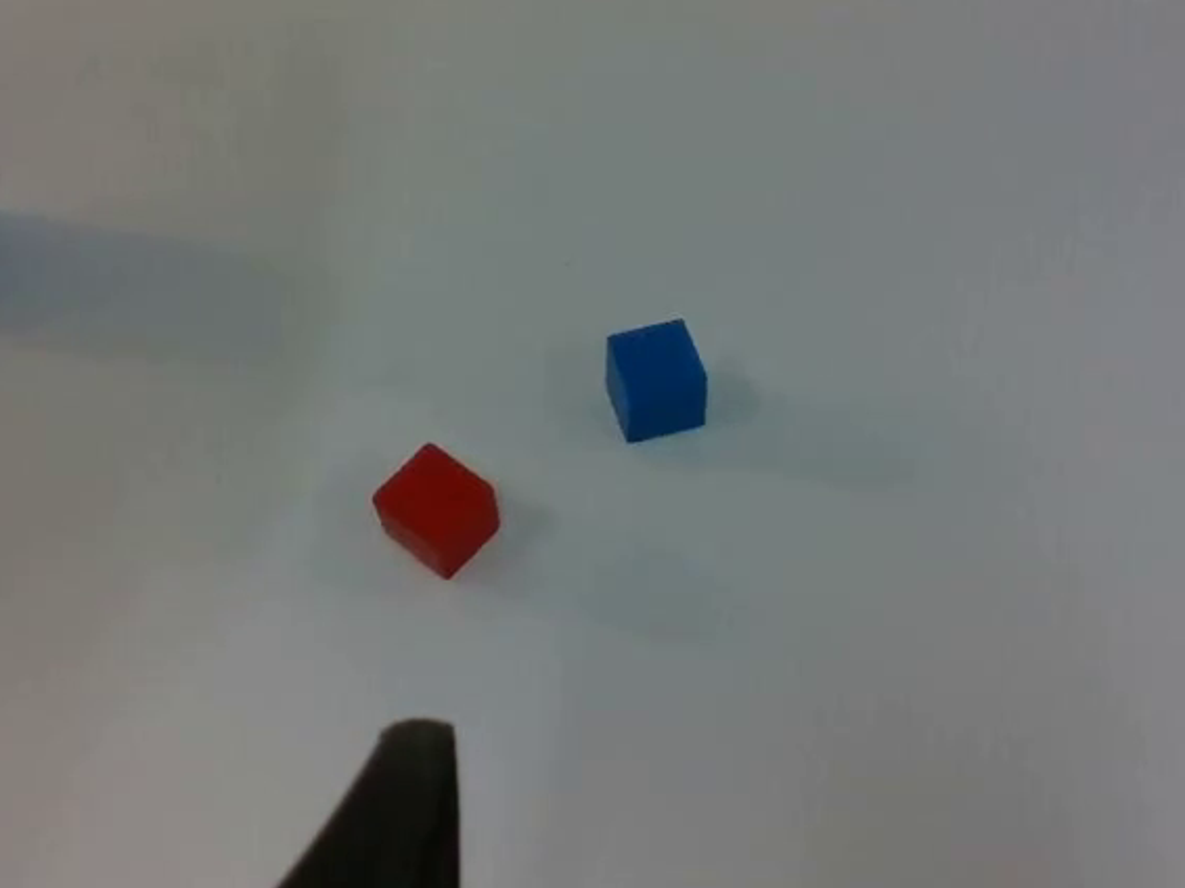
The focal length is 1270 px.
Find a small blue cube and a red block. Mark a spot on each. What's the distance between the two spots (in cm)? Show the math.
Small blue cube: pixel (656, 373), depth ~ 44.1 cm
Red block: pixel (438, 507), depth ~ 42.1 cm
Offset across the image ~ 8.7 cm
Depth offset = 44.1 - 42.1 = 2.0 cm
Distance = sqrt(offset across the image**2 + depth offset**2) = sqrt(8.7**2 + 2.0**2) = 8.9 cm
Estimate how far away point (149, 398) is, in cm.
48.8
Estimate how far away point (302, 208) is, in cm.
53.7
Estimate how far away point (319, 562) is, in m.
0.443
